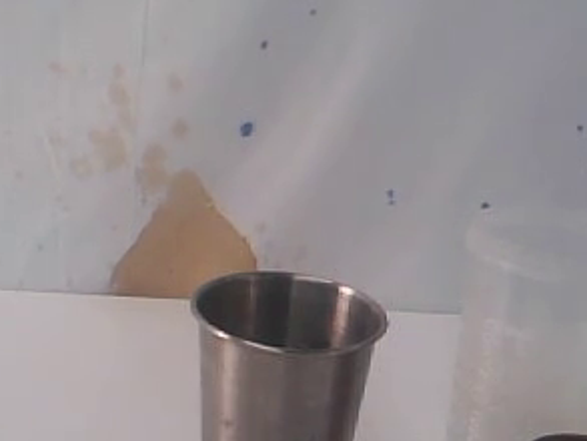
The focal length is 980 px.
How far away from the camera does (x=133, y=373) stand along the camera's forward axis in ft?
2.077

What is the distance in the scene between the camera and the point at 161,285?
755 mm

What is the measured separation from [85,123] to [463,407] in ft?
1.110

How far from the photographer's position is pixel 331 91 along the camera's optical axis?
72.1 centimetres

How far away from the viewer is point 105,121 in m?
0.711

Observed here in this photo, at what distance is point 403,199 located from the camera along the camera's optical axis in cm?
75.3

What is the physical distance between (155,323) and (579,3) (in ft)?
1.247

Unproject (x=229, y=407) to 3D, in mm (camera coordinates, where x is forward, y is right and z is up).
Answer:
(420, -27, -80)

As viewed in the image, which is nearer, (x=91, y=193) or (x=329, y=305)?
(x=329, y=305)

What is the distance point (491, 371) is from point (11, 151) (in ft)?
1.255

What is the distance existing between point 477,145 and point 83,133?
29.3 cm

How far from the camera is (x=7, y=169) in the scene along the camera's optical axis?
2.347 feet

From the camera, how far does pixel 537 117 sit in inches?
29.27

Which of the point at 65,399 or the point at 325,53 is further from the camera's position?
the point at 325,53

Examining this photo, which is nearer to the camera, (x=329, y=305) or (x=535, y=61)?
(x=329, y=305)

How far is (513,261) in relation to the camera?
514mm

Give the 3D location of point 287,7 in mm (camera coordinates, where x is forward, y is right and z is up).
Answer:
(699, -4, 151)
